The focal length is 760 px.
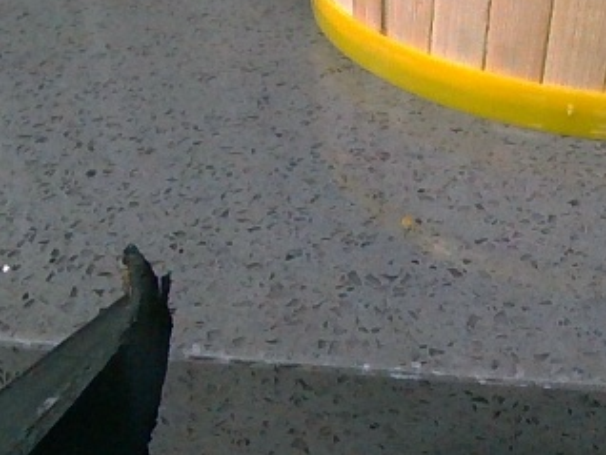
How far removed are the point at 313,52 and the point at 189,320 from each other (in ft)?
0.424

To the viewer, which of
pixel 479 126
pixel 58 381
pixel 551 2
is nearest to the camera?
pixel 58 381

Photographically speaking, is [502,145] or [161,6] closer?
[502,145]

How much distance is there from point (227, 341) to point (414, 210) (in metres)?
0.059

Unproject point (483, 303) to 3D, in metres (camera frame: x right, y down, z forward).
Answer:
(0.039, 0.017, 0.164)

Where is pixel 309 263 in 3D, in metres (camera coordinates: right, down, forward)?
(0.002, 0.008, 0.177)

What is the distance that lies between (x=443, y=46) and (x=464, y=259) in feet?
0.249

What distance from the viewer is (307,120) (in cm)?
22.7

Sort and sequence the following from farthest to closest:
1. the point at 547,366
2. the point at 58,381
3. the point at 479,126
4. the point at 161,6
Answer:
1. the point at 161,6
2. the point at 479,126
3. the point at 547,366
4. the point at 58,381

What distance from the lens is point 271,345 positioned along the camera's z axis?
0.159m

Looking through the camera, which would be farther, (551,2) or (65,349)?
(551,2)

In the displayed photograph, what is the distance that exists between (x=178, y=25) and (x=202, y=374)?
164mm

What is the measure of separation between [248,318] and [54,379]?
0.273ft

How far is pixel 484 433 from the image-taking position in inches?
6.13

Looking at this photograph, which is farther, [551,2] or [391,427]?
[551,2]

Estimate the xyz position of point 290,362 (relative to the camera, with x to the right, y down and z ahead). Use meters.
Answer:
(-0.002, 0.026, 0.156)

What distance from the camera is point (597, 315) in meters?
0.159

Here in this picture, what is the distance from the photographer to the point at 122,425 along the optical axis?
0.092 meters

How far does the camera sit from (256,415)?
165 millimetres

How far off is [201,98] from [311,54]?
4.6cm

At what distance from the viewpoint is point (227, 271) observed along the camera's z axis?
6.95 inches

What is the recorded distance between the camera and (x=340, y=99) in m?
0.236

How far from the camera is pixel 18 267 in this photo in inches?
7.15
